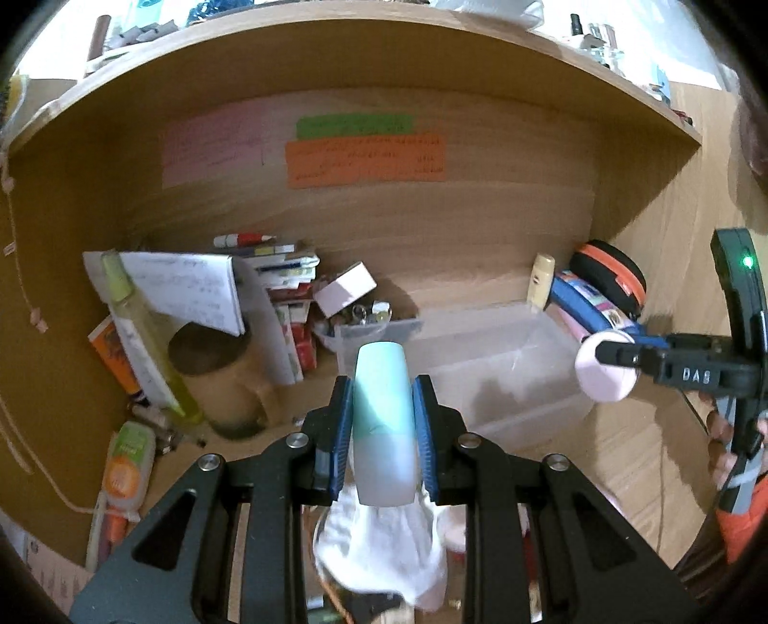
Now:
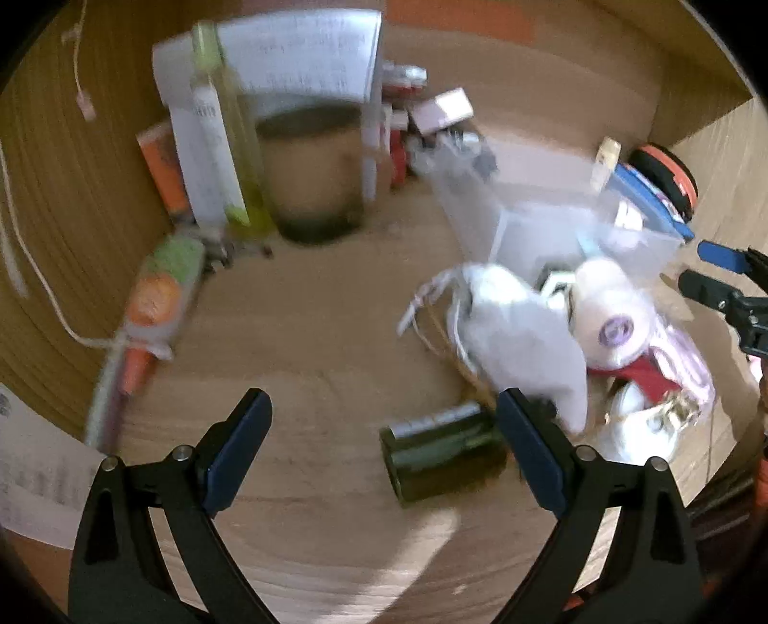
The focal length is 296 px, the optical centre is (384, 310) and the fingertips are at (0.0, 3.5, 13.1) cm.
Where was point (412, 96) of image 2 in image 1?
[304, 292]
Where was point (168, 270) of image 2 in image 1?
[128, 455]
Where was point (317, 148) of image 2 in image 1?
[212, 380]
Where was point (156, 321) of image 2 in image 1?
[125, 494]
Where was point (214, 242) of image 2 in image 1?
[161, 429]
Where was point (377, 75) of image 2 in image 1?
[256, 293]
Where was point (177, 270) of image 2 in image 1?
[135, 454]
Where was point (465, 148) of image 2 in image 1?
[373, 321]
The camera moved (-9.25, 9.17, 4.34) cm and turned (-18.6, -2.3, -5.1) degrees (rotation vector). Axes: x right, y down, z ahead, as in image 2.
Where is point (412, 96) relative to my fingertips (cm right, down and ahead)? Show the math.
Same point in image 1: (304, 292)
Lens distortion: too large to triangulate
Depth by eye ≈ 23.5 cm
Right of the camera ≈ 2.7 cm
Down from the camera ≈ -21.2 cm
From the fingertips = (right, down, depth) - fingertips = (2.7, -21.2, 23.5) - (0.0, 3.5, 13.1) = (2.7, -24.7, 10.4) cm
Between the fingers? no
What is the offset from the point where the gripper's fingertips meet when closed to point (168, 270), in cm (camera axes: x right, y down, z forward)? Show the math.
Same point in image 1: (128, 455)
Lens distortion: too large to triangulate
Depth by eye ≈ 19.8 cm
Right of the camera ≈ -18.1 cm
Down from the camera ≈ -3.3 cm
From the fingertips = (right, down, depth) - fingertips = (-18.1, -3.3, 19.8) - (0.0, 3.5, 13.1) = (-18.1, -6.8, 6.7) cm
Between the fingers? no
